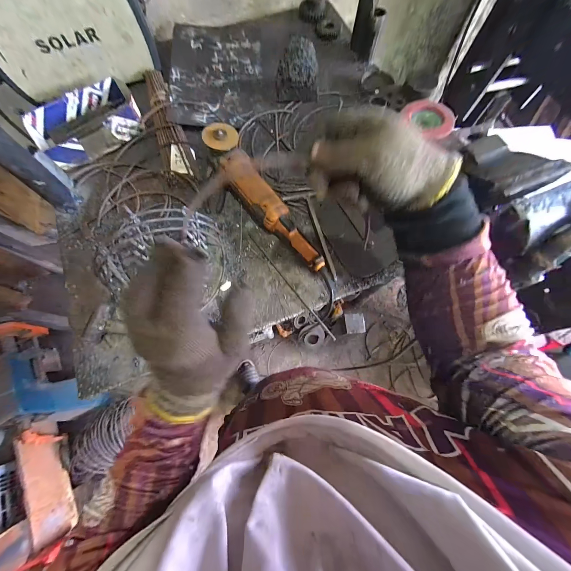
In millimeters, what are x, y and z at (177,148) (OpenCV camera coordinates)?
(-256, -323, 587)

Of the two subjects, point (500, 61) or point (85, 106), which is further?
point (500, 61)

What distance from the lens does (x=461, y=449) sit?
0.718 ft

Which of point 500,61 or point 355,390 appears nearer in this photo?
point 355,390

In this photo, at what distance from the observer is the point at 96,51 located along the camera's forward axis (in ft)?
1.98

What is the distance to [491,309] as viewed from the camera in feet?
0.81

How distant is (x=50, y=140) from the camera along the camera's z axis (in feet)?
2.04

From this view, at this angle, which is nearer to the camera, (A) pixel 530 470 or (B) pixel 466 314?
(A) pixel 530 470

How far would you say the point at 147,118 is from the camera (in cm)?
62.4

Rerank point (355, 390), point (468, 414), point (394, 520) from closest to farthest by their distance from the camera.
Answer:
point (394, 520)
point (468, 414)
point (355, 390)

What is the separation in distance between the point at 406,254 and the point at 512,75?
1458 millimetres

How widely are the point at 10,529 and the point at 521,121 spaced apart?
104.98 inches

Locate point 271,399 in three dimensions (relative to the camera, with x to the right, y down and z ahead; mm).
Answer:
(-19, 154, 337)

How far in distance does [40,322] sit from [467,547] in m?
1.39

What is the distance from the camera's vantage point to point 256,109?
655 mm

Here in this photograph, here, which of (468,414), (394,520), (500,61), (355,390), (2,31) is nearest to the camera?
(394,520)

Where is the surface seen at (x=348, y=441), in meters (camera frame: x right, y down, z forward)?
(0.054, 0.135, 0.216)

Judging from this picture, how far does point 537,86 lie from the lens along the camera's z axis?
3.388ft

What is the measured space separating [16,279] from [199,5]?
3.804 feet

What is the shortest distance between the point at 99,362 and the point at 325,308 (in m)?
1.01

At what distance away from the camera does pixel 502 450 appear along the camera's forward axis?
0.18 m

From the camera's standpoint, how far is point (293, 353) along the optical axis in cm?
129.5

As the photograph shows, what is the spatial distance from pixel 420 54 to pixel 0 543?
2.46 metres
